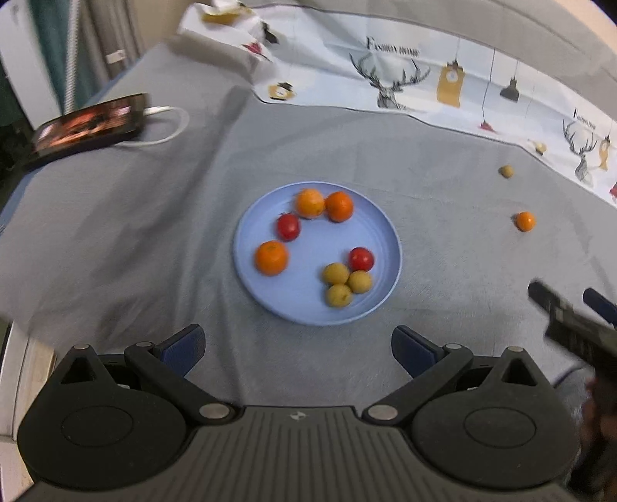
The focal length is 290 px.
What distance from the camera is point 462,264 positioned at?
0.354 metres

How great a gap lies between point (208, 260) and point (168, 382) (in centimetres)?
27.5

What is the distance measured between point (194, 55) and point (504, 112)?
693 millimetres

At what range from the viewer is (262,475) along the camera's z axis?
4.1 centimetres

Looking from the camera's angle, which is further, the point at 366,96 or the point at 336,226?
the point at 366,96

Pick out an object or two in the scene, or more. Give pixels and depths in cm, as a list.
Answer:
- phone (89, 123): 21.9 cm
- loose small yellow-green fruit (506, 170): 44.2 cm
- blue plate (381, 235): 35.4 cm

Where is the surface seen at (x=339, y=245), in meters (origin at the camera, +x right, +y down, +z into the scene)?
(0.047, -0.015, 0.353)

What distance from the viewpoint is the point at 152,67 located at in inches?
11.30

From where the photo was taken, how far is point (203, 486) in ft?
0.119

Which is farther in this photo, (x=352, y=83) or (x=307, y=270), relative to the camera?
(x=352, y=83)

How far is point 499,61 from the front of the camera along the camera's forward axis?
0.427 metres

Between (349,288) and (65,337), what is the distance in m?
0.287

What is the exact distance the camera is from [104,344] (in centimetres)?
19.9

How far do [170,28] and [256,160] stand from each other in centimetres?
70.3

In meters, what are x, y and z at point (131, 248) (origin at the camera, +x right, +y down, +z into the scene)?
(-0.160, -0.009, 0.237)

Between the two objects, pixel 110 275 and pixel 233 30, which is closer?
pixel 110 275

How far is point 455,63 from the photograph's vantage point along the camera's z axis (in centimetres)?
47.1

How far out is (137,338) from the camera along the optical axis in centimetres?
24.0
